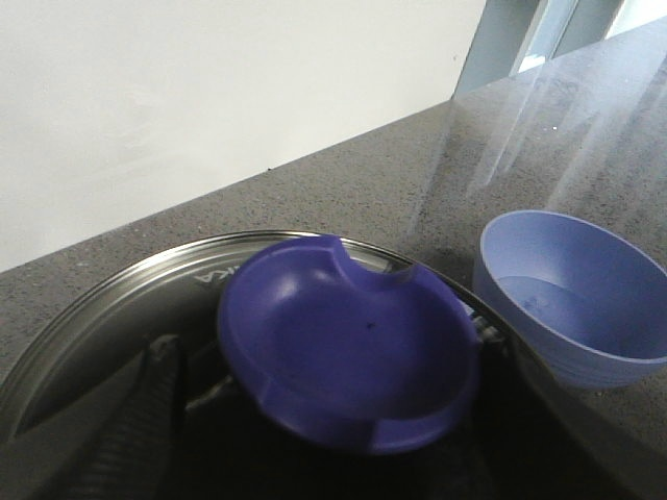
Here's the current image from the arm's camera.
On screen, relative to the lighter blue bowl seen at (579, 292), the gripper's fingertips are lower.
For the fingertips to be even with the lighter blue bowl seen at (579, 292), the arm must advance 27.6 cm.
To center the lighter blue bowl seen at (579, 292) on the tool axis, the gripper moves 20.4 cm right and 12.3 cm down.
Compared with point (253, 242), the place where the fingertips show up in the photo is lower.
